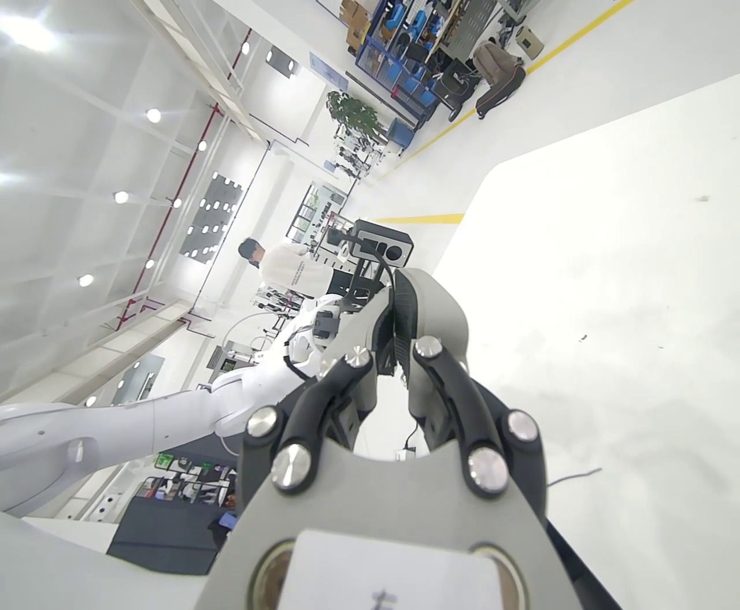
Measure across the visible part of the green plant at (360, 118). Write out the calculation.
Real size ≈ 118.1 cm
Endpoints: (327, 98), (381, 131)
Apparent size = √((381 − 327)² + (131 − 98)²) = 63 px
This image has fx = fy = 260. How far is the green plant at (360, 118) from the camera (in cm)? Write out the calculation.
Depth = focal length × real size ÷ apparent size = 260 × 118.1 ÷ 63 = 487.4 cm
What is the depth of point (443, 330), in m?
0.097
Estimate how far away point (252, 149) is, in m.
6.288
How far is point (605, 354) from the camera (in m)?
0.315
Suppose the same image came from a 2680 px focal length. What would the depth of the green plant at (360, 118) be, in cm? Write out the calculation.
Depth = focal length × real size ÷ apparent size = 2680 × 118.1 ÷ 63 = 5023.9 cm
